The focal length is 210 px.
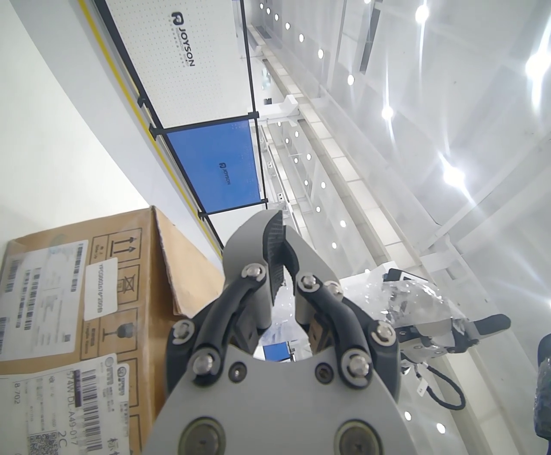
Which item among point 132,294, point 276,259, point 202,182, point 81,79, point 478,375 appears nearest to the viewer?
point 276,259

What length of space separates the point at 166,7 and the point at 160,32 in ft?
0.617

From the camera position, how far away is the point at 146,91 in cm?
185.6

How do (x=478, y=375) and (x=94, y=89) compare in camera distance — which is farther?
(x=478, y=375)

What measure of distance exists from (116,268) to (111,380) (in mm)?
86

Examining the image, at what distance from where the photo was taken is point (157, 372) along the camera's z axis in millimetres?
150

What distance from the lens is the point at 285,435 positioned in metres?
0.047

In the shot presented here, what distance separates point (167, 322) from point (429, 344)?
0.981 feet

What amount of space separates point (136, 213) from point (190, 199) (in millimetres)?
3043

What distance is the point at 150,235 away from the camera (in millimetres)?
192

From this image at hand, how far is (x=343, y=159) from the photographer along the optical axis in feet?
19.241

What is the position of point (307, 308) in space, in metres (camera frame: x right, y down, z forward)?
(0.011, 0.033, 0.083)

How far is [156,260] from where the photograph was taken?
188 mm

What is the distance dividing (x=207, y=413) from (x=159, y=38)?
7.870 feet

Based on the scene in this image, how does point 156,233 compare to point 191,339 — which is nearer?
point 191,339

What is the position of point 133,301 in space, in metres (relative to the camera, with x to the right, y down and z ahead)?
(-0.122, 0.061, 0.165)

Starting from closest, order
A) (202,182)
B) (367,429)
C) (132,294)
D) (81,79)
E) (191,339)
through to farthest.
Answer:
(367,429) → (191,339) → (132,294) → (81,79) → (202,182)

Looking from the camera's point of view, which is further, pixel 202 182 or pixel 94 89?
pixel 202 182

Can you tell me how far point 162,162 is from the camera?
2277 mm

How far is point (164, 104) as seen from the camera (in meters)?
1.981

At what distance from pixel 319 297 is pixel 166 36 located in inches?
93.06

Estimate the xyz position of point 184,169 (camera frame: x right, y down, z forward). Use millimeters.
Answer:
(-1251, -752, 2642)

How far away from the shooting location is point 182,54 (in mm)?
1682
